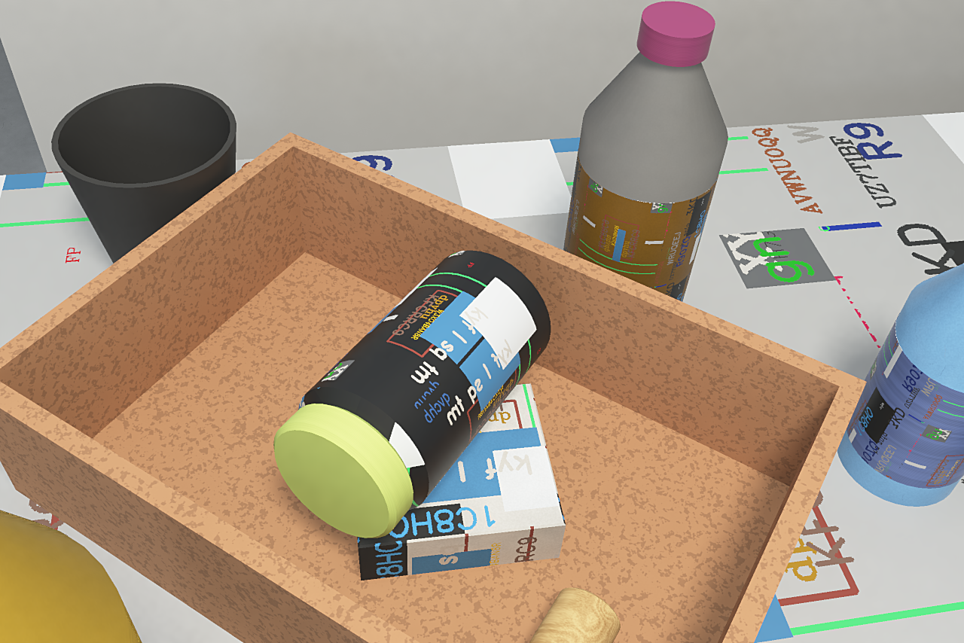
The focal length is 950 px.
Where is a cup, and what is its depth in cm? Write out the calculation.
Pixel: (144, 152)
Edge pixels: (76, 198), (215, 96)
Apparent size = sqrt((215 - 76)**2 + (198 - 96)**2) = 172 px
Actual size ~ 8.7 cm
Distance = focal length * actual size / apparent size = 950 * 8.7 / 172 = 48.1 cm
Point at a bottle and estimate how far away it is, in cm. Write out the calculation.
Pixel: (651, 156)
Edge pixels: (582, 123), (722, 162)
Apparent size = sqrt((722 - 582)**2 + (162 - 123)**2) = 145 px
Actual size ~ 6.3 cm
Distance = focal length * actual size / apparent size = 950 * 6.3 / 145 = 41.3 cm
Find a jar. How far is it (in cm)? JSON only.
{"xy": [413, 394], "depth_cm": 35.6}
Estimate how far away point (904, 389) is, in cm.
40.0
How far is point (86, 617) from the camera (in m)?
0.176
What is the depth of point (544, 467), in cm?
40.7
